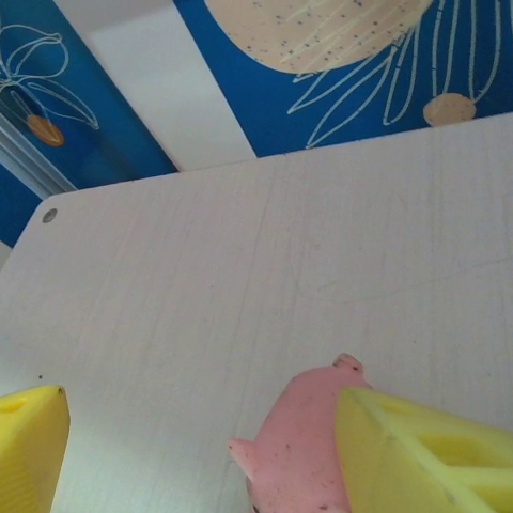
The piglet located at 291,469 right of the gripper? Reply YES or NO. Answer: YES
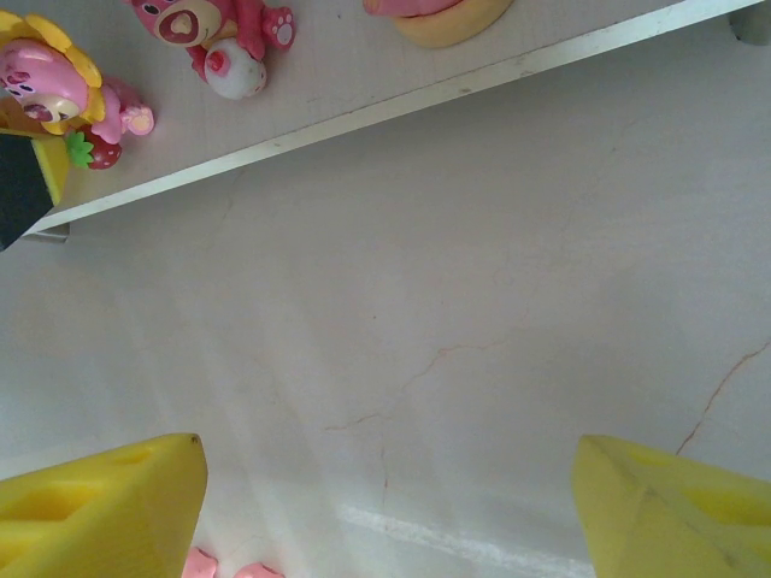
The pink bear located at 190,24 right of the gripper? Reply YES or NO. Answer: NO
